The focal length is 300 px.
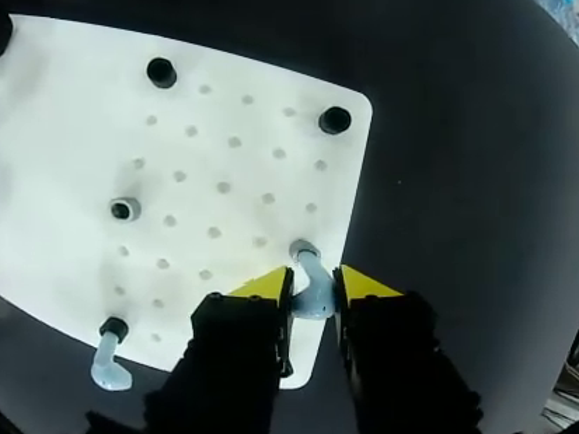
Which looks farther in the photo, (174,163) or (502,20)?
(502,20)

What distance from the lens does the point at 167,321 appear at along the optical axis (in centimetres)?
12.7

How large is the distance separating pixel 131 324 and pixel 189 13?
0.154m

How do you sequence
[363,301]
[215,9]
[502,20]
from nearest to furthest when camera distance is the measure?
[363,301], [215,9], [502,20]

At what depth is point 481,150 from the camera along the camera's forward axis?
0.156 metres

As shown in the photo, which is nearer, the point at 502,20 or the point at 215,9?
the point at 215,9

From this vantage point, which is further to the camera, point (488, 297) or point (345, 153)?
point (488, 297)

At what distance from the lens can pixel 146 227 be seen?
120 millimetres

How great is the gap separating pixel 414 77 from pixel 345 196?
0.261 feet

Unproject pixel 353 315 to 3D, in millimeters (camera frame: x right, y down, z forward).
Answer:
(18, 30, 84)

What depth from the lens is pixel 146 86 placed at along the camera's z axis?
113 mm

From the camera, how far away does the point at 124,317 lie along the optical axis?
12.2 cm

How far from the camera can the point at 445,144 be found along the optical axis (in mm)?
149

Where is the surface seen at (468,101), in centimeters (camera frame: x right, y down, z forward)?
(11.2, -6.9, 15.0)

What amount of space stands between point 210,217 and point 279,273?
40mm

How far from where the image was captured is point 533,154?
168 mm

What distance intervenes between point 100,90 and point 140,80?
0.072ft

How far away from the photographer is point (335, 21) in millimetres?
129

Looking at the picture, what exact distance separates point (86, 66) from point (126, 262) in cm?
9.4

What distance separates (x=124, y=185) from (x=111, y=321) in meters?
0.065

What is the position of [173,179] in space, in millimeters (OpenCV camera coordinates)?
(-50, -14, 121)

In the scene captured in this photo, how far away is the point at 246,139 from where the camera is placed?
124 mm

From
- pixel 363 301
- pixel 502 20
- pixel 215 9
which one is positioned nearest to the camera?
pixel 363 301
